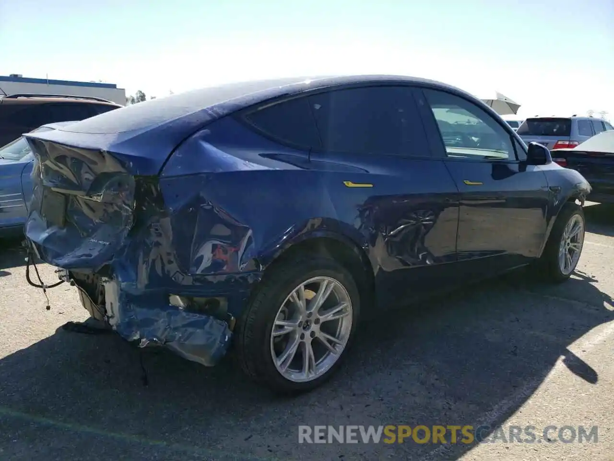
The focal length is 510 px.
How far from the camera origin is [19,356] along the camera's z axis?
10.6 feet

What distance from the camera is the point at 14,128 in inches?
289

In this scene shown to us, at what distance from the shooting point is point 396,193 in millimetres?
3105

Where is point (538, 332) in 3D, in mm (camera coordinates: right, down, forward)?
(1753, 767, 3871)

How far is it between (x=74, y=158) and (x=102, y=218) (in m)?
0.35

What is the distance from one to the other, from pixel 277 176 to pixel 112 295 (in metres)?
0.98

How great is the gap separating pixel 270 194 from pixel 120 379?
4.76 ft

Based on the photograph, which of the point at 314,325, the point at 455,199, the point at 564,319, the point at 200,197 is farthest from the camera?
the point at 564,319

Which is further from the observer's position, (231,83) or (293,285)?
(231,83)

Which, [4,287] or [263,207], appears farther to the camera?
[4,287]

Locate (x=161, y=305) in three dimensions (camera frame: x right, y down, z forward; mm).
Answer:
(-685, 352, 2420)

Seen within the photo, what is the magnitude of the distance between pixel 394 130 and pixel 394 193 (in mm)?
477

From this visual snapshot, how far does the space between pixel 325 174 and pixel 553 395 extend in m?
1.85

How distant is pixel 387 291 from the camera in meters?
3.23

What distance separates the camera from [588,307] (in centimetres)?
443

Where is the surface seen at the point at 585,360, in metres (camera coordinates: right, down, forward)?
(1.87, 0.87, 3.44)

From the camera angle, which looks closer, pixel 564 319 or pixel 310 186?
pixel 310 186

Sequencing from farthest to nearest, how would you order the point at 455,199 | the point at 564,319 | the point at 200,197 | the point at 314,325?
the point at 564,319 > the point at 455,199 > the point at 314,325 > the point at 200,197

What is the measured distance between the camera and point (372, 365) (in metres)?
3.25

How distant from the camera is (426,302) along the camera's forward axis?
436cm

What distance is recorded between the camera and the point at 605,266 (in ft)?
19.0

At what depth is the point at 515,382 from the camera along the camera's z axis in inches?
122

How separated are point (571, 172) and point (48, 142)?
442cm
